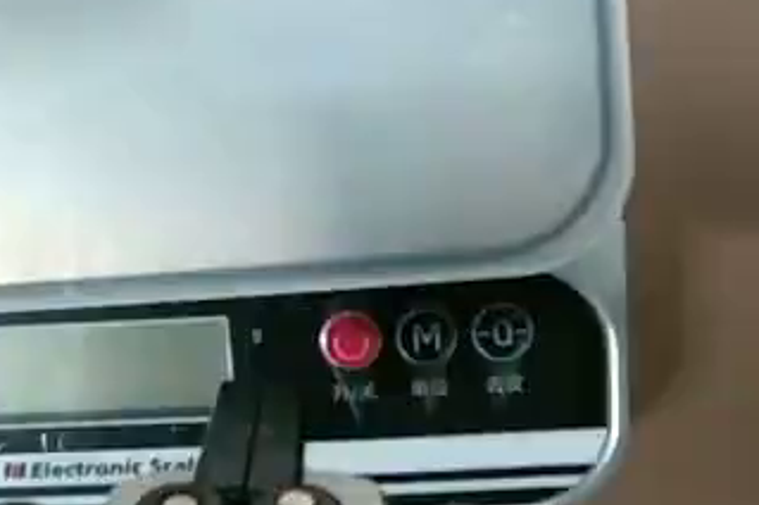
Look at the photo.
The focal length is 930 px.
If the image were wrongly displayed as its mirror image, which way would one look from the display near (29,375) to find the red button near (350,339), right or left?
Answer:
Left.
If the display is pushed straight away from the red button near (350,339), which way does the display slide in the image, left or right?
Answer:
Left.
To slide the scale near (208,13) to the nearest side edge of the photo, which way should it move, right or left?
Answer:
Left.
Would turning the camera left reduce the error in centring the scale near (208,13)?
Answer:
Yes.
